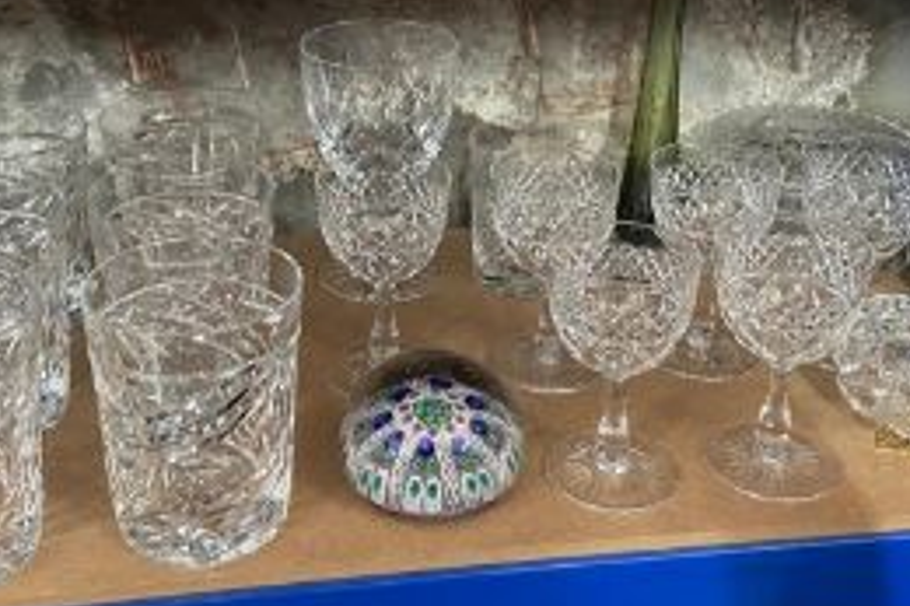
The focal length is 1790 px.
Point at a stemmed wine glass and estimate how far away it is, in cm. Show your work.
Pixel: (785, 334)
Edges: (771, 499), (796, 211)
Span in the image = sqrt((796 - 771)^2 + (499 - 211)^2) = 289 px
Physical span ≈ 11.9 cm
Distance from the camera = focal length * physical span / span in the image = 1790 * 11.9 / 289 = 73.7 cm
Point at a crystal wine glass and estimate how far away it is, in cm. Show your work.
Pixel: (621, 348)
Edges: (603, 506), (635, 222)
Span in the image = sqrt((635 - 603)^2 + (506 - 222)^2) = 286 px
Physical span ≈ 11.7 cm
Distance from the camera = focal length * physical span / span in the image = 1790 * 11.7 / 286 = 73.2 cm
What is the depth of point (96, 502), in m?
0.70
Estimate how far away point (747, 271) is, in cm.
74.3
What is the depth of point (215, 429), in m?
0.67
